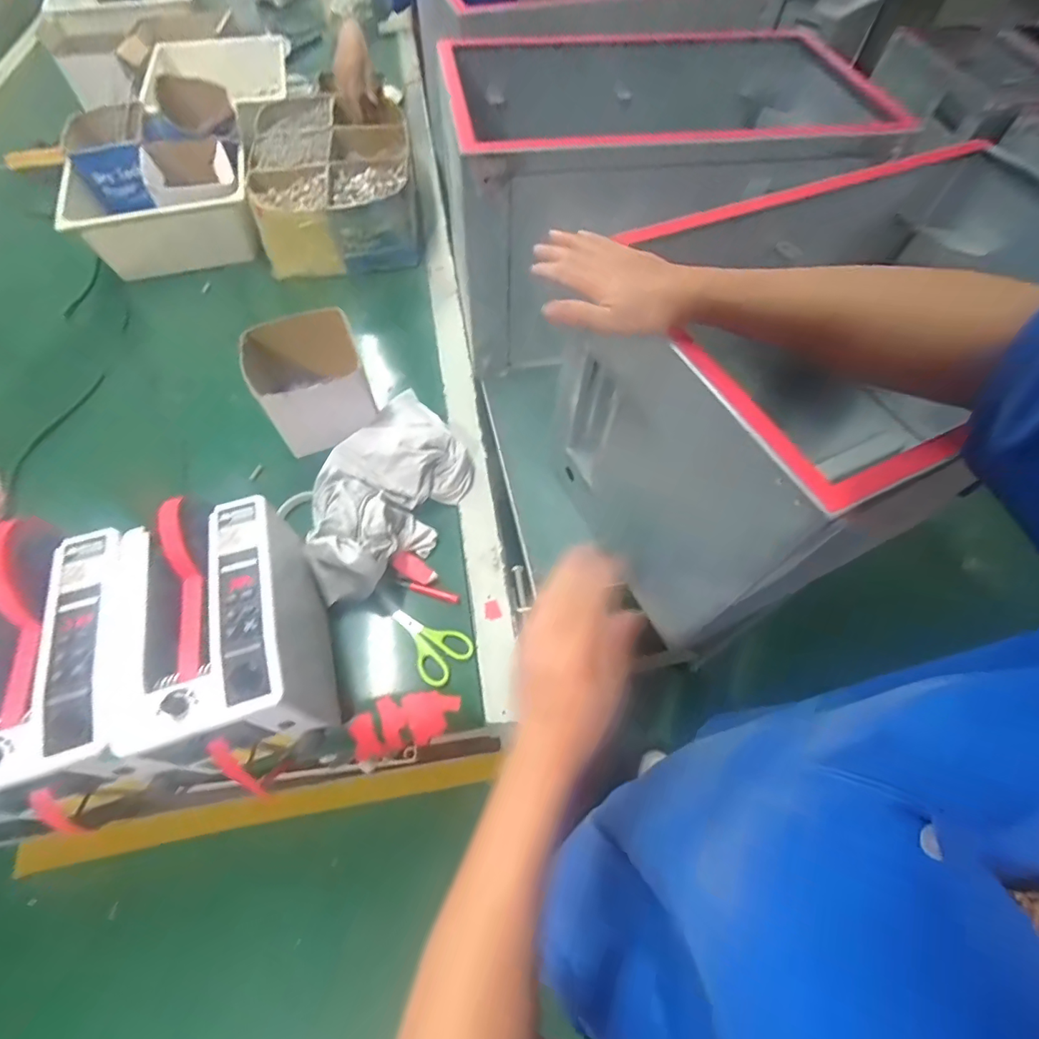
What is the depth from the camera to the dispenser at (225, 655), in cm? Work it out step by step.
Edges: (239, 498), (239, 781)
Actual size across the view ~ 27.7 cm
Size in pixels = 781 - 498 = 283 px
Focal length ~ 500 px
Distance from the camera = focal length * actual size / size in pixels = 500 * 27.7 / 283 = 48.9 cm
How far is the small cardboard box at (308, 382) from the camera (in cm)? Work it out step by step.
Edges: (284, 317), (330, 449)
Actual size across the view ~ 19.0 cm
Size in pixels = sqrt((330 - 284)**2 + (449 - 317)**2) = 140 px
Distance from the camera = focal length * actual size / size in pixels = 500 * 19.0 / 140 = 67.9 cm
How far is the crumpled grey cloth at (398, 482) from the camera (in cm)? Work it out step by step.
Edges: (313, 572), (465, 446)
Actual size across the view ~ 24.8 cm
Size in pixels = sqrt((465 - 313)**2 + (572 - 446)**2) = 197 px
Distance from the camera = focal length * actual size / size in pixels = 500 * 24.8 / 197 = 62.9 cm
